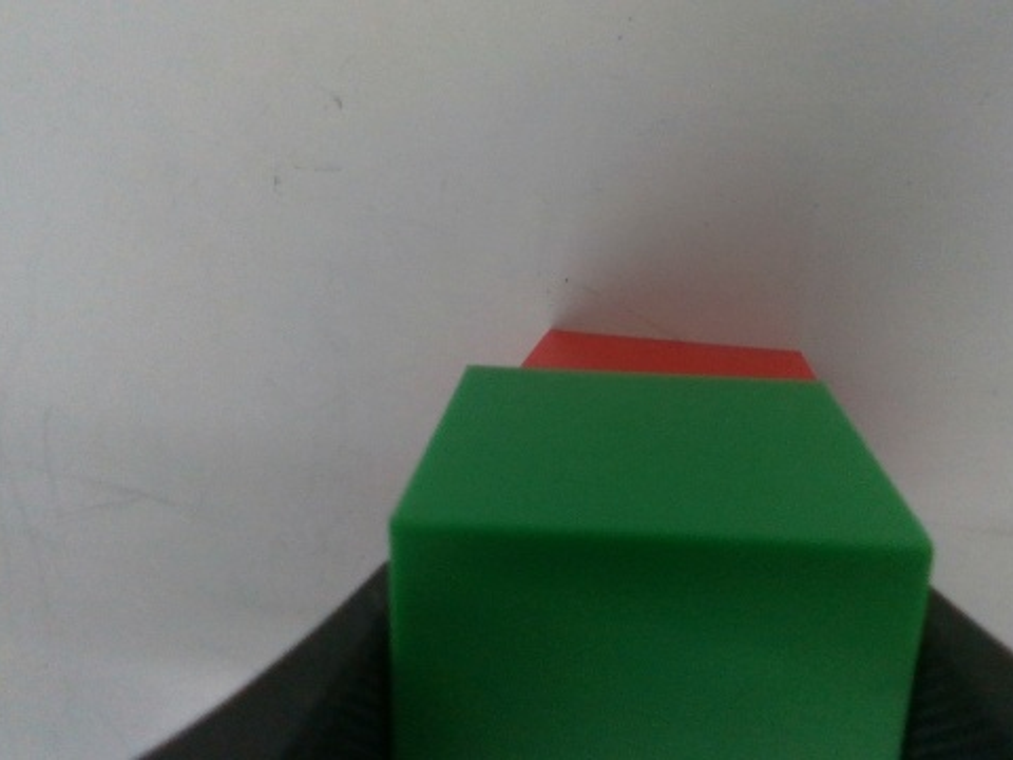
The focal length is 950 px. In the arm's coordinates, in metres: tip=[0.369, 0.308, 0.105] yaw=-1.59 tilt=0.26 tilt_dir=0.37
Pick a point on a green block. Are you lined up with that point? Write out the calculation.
Green block: pixel (659, 571)
Spot straight below the gripper: (629, 642)
Error right in the picture ~ 0.005 m
Error up in the picture ~ 0.018 m
Picture right, in the arm's axes = (cos(yaw), sin(yaw)) = (cos(-1.59), sin(-1.59)) = (-0.019, -1.000)
Picture up, in the arm's axes = (-sin(yaw), cos(yaw)) = (1.000, -0.019)
Move = error right * picture right + error up * picture up = 0.005 * (-0.019, -1.000) + 0.018 * (1.000, -0.019) = (0.018, -0.005) m
New position = tip + move = (0.369, 0.308) + (0.018, -0.005) = (0.387, 0.303) m
Length of the move = sqrt(0.018**2 + (-0.005)**2) = 0.019 m
Lined up (within 0.02 m)? 0.019 < 0.02, so yes
